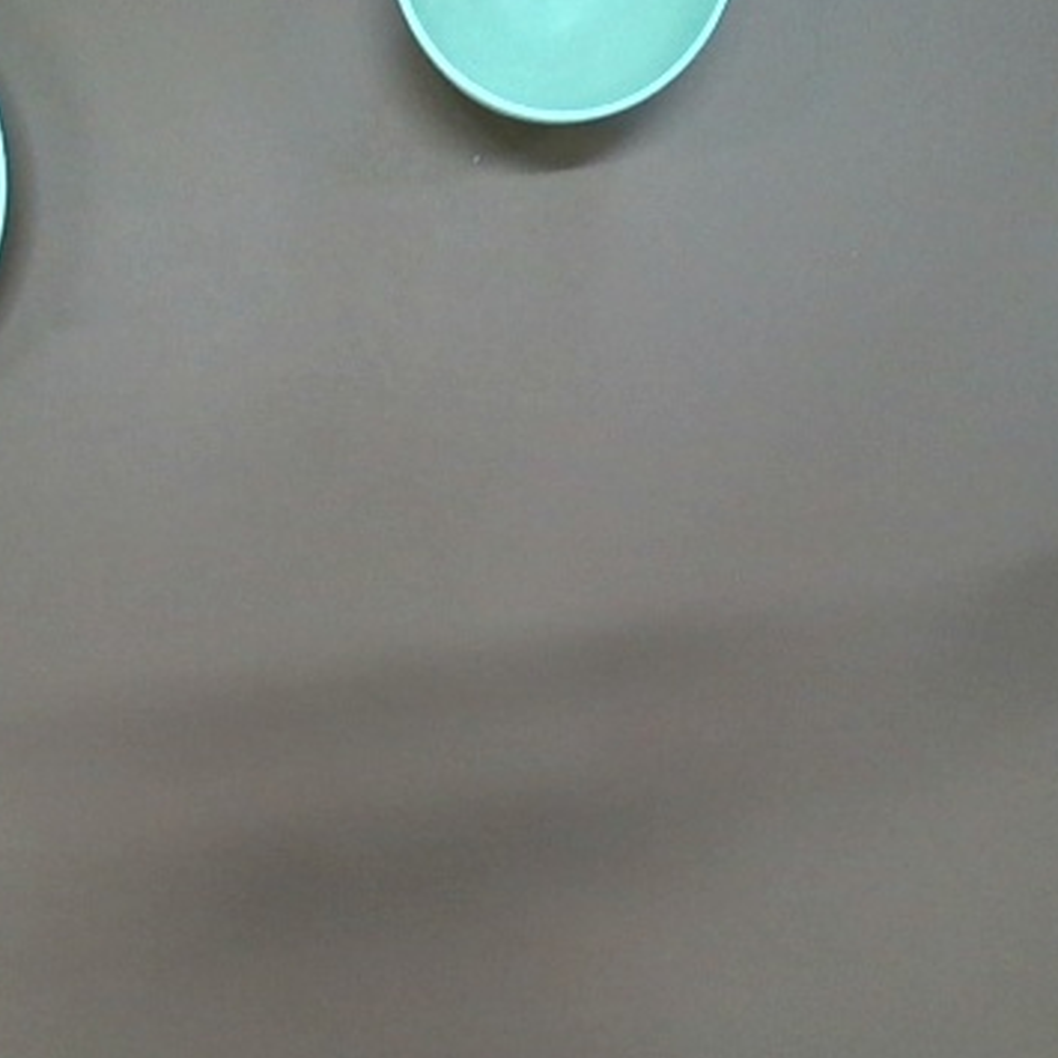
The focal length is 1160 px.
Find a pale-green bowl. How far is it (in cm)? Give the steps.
Location: (552, 28)
Edge pixels: (412, 29), (713, 29)
Size in pixels = 713 − 412 = 301 px
True size ≈ 11.7 cm
Distance from the camera = focal length × true size ÷ size in pixels = 1160 × 11.7 ÷ 301 = 45.1 cm
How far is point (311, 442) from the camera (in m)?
0.525
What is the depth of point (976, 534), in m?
0.538
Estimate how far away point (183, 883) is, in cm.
56.8
